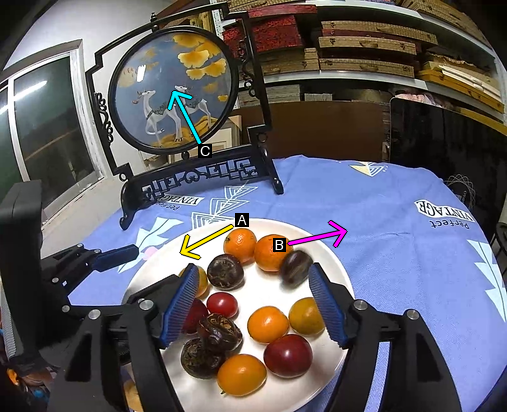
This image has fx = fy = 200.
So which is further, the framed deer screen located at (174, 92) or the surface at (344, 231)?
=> Farther: the framed deer screen located at (174, 92)
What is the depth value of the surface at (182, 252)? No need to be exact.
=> It's about 26 cm away.
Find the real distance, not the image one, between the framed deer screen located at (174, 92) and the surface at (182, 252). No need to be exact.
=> It's about 32 cm.
